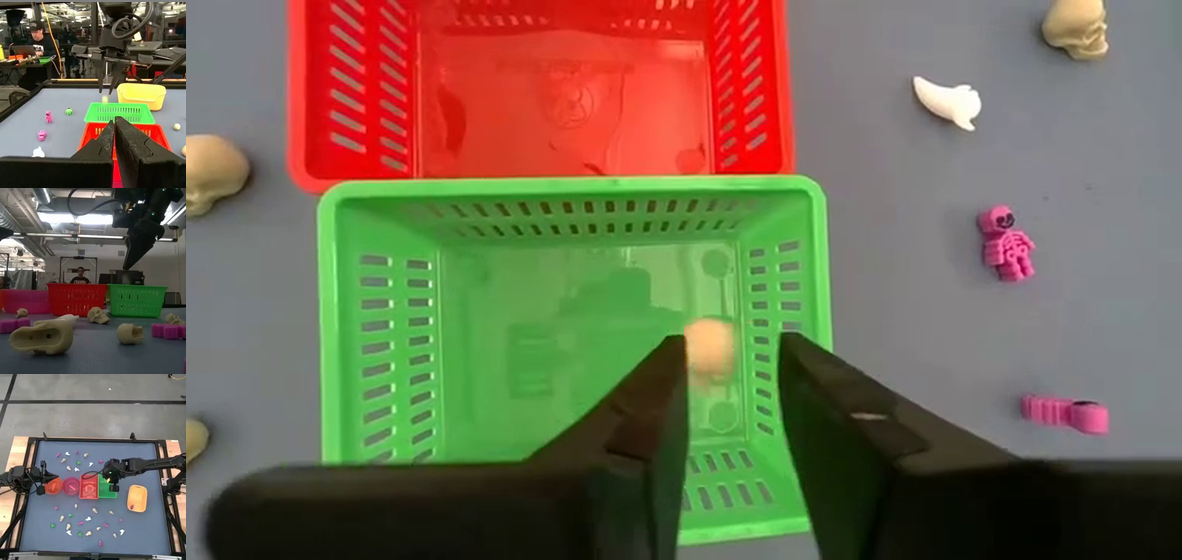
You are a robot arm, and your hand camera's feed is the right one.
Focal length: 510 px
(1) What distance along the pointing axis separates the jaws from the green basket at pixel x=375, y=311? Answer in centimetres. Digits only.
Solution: 4.9
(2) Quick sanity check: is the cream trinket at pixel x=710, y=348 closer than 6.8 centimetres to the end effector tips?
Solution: no
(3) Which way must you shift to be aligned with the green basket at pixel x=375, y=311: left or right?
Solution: left
